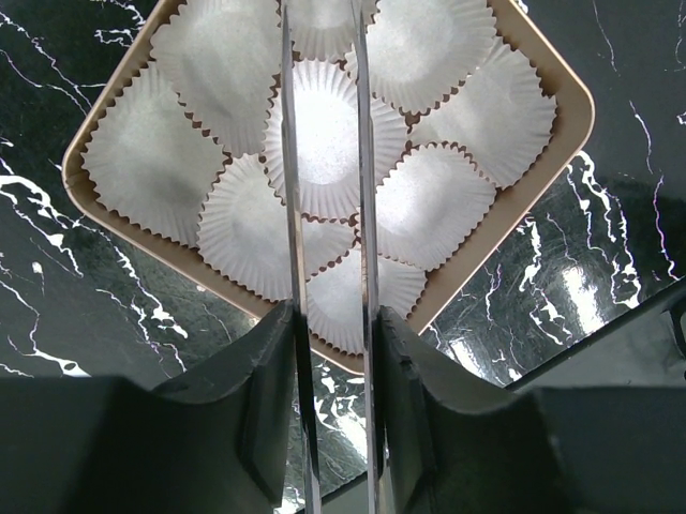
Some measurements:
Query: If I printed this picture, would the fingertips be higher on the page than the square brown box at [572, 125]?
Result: no
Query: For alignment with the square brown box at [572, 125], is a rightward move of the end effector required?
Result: yes
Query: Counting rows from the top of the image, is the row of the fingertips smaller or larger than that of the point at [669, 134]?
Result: larger
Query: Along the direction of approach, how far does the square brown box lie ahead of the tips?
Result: 10.5 cm
